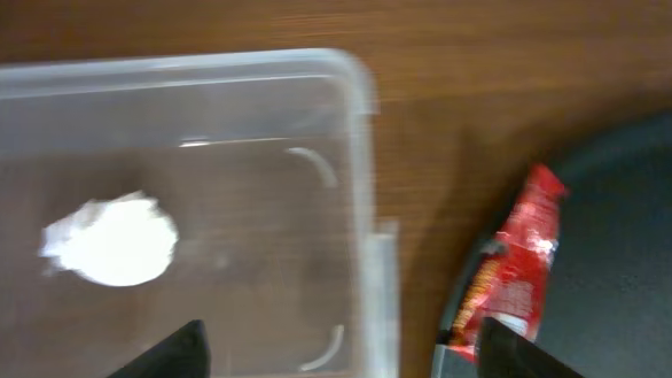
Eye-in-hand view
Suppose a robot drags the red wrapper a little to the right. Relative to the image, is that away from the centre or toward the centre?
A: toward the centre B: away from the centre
B: away from the centre
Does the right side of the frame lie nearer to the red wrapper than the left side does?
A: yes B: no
A: yes
